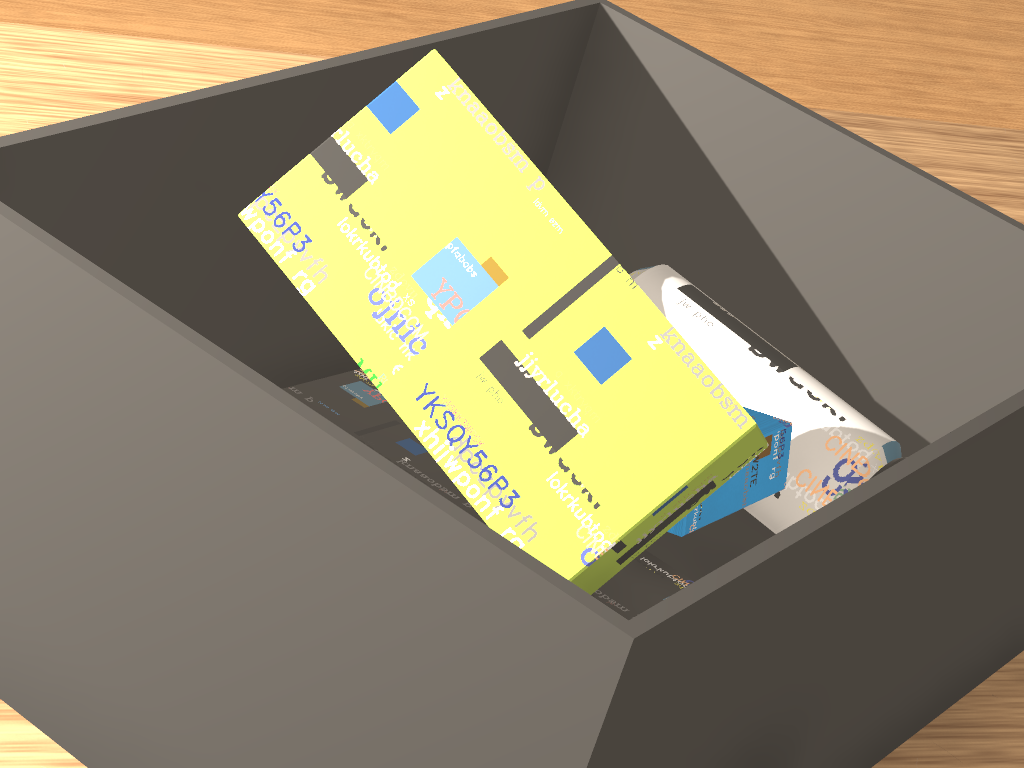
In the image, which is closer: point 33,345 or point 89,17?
point 33,345

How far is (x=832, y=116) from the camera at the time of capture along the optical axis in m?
1.576

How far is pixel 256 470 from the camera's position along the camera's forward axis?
0.780 m

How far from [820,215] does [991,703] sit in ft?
0.720

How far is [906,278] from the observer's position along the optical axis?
1.081 m

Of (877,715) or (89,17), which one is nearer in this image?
(877,715)

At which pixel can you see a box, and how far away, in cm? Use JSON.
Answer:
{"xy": [502, 329], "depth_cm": 88.3}

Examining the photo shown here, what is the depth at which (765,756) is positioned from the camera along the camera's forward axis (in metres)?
0.868

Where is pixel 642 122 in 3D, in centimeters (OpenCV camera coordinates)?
(5.8, -11.7, 114.0)

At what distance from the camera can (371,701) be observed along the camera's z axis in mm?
776

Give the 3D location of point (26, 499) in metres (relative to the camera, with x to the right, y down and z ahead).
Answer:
(-0.161, 0.038, 0.846)

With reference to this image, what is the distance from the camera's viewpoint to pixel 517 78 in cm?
111.3

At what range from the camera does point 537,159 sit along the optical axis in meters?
1.165

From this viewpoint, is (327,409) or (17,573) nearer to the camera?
(17,573)

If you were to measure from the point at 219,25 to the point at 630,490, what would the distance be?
2.429 meters

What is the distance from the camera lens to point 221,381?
77.9 cm

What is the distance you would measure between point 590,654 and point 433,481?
0.799 feet

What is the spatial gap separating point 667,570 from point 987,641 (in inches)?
6.33
